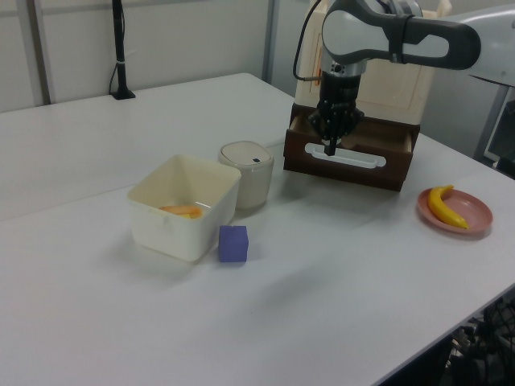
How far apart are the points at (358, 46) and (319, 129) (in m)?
0.254
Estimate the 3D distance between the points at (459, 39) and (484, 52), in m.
0.035
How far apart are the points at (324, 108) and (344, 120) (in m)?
0.055
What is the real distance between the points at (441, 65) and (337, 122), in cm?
33.1
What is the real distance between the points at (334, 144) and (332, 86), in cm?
13.4
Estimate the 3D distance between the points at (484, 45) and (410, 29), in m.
0.098
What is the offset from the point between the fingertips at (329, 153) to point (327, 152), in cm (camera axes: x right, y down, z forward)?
-0.5, -0.2, -1.3
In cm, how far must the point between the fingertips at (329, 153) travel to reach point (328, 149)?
1.9
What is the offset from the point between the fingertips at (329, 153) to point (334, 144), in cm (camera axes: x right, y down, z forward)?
0.7, -1.8, -2.3
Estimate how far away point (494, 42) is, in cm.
62.2
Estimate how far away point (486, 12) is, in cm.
63.7
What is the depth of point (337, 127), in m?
0.990
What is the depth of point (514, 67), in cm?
62.2
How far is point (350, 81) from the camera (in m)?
0.908
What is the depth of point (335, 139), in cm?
100.6
